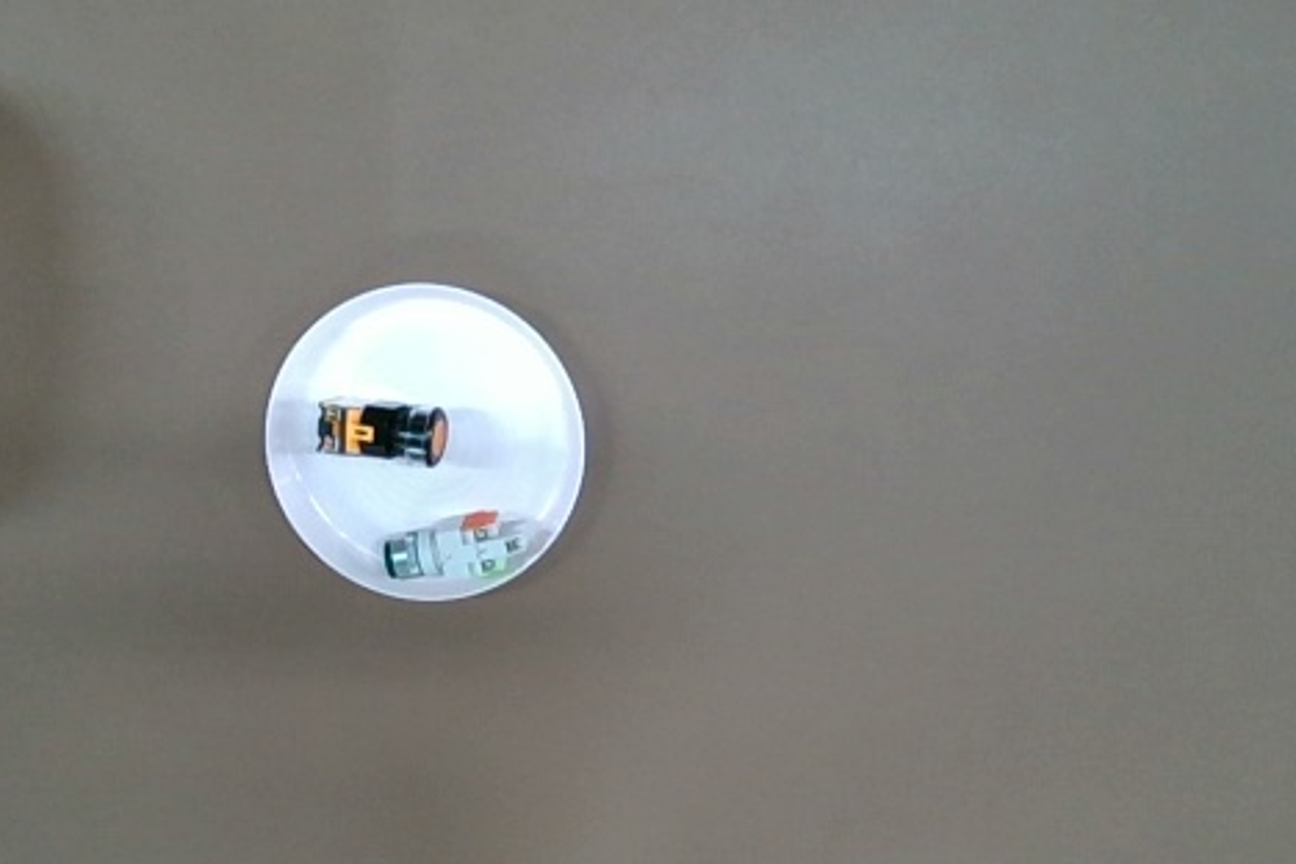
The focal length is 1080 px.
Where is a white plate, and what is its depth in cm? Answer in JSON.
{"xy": [433, 344], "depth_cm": 61.2}
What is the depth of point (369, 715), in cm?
67.1
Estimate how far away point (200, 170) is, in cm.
60.0
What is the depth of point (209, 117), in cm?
59.4
